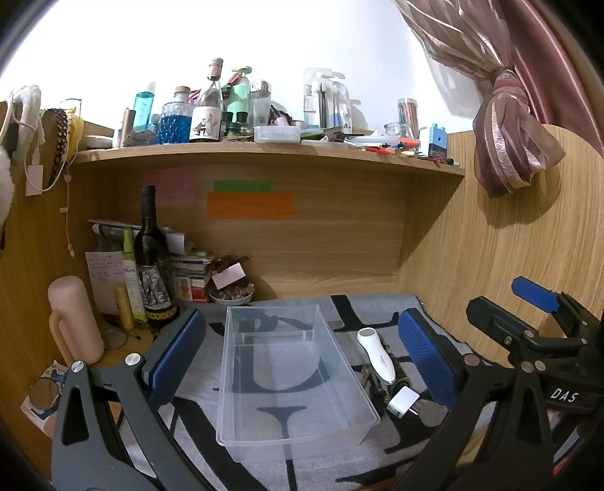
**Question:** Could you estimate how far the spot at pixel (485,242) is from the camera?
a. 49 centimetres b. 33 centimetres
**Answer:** b

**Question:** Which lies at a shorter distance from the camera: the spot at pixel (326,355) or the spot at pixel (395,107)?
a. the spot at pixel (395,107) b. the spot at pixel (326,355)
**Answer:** b

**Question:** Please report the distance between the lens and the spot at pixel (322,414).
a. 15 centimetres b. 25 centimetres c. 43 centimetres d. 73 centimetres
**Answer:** b

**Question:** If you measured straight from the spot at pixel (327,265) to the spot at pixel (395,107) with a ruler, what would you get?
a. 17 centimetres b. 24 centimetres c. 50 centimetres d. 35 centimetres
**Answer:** c

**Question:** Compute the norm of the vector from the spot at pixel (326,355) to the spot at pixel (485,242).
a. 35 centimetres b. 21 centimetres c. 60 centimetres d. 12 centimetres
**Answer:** a

